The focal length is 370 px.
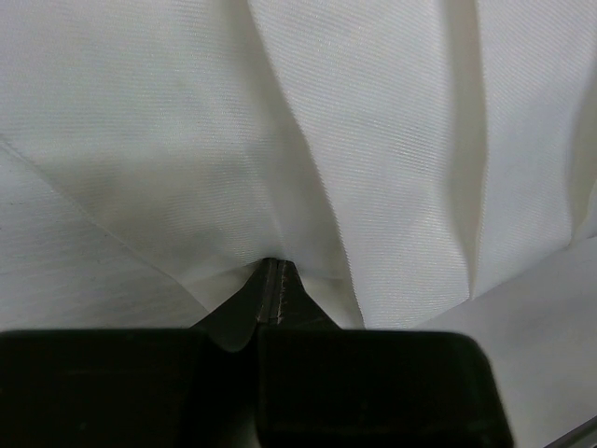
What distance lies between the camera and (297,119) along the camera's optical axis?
122 mm

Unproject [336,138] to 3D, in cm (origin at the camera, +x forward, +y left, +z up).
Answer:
(13.0, -1.6, 3.2)

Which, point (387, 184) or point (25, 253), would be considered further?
point (387, 184)

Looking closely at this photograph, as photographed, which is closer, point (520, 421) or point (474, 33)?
point (474, 33)

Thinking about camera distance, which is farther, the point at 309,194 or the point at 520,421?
the point at 520,421

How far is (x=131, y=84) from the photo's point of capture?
0.356 ft

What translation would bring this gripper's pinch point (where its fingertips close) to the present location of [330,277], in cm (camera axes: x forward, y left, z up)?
(0.9, -2.2, -0.5)

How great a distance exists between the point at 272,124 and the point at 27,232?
0.277 ft

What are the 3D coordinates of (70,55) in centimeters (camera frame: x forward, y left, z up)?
(10.1, 6.2, 4.8)

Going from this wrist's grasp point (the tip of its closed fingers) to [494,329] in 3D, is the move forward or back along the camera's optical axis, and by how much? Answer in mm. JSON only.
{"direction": "forward", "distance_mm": 77}

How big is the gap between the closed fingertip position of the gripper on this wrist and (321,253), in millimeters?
19

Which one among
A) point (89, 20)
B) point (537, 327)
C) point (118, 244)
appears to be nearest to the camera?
point (89, 20)

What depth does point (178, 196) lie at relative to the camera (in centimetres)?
12.4

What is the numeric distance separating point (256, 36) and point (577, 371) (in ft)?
1.13

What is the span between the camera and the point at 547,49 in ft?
0.45

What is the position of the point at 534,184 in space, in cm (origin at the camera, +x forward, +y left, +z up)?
(17.2, -11.6, 2.1)

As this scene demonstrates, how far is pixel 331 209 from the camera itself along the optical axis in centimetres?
14.1

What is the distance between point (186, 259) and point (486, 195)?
0.431 ft

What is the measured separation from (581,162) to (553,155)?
2.1 cm

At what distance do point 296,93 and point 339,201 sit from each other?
0.142ft

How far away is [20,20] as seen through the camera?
97 mm

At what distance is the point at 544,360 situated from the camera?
0.26 m

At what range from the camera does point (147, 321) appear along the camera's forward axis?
0.14 m

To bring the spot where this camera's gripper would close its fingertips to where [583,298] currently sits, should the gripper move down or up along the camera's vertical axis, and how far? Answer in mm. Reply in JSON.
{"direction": "down", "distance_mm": 34}

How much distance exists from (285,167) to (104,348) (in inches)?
4.12

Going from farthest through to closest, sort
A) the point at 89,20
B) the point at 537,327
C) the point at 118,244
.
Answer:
the point at 537,327 → the point at 118,244 → the point at 89,20

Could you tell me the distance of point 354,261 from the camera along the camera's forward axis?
0.16 meters
